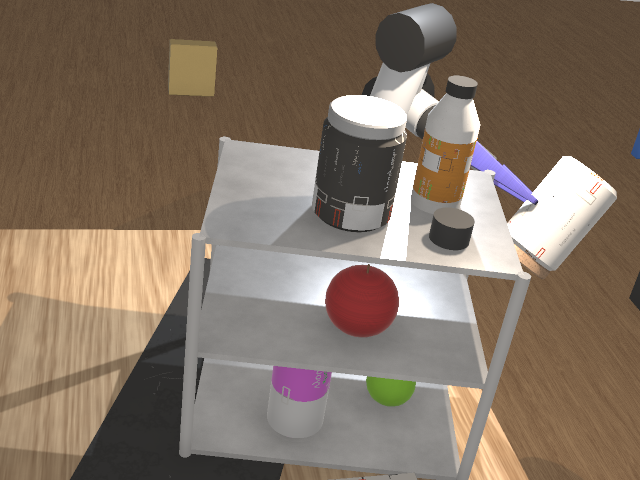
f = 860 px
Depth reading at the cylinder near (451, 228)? ~836 mm.
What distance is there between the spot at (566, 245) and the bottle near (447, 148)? ~308 mm.
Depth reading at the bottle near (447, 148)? ~867 mm.
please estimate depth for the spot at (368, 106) ~830 mm.
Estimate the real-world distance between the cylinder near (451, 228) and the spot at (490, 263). ~51 mm.
